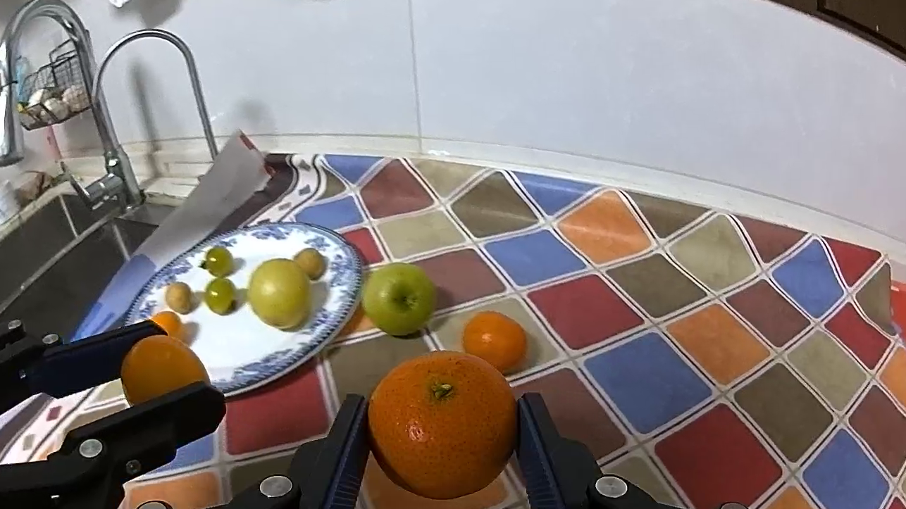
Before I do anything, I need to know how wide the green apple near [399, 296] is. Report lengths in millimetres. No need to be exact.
49 millimeters.
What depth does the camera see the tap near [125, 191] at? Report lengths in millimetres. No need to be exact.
555 millimeters.
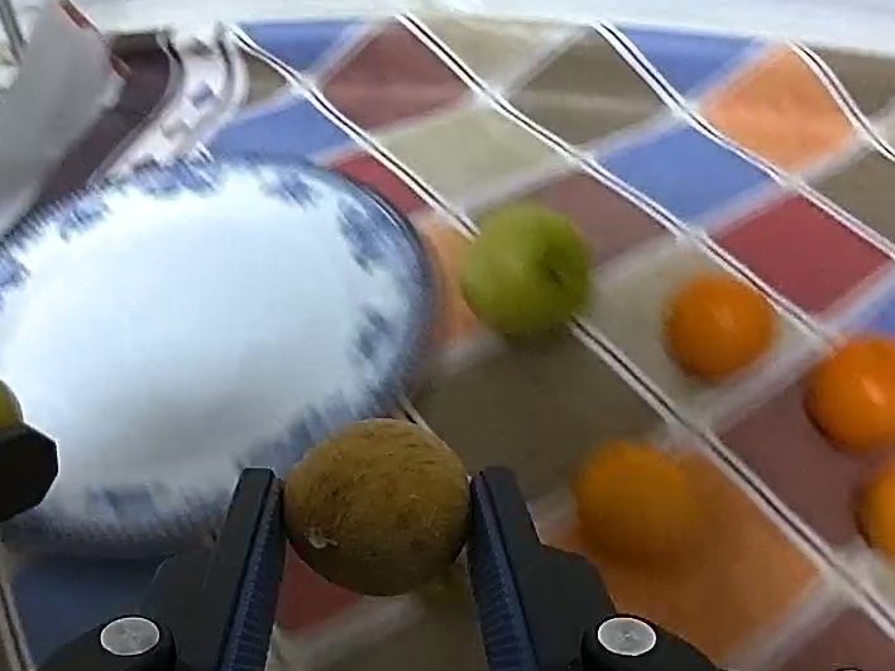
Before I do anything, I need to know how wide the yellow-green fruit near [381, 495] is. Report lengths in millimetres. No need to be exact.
27 millimeters.
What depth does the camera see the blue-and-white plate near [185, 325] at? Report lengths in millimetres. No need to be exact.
313 millimeters.
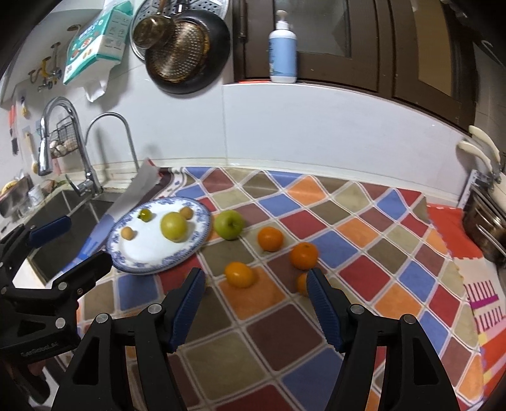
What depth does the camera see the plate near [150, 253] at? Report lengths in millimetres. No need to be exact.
295 millimeters.
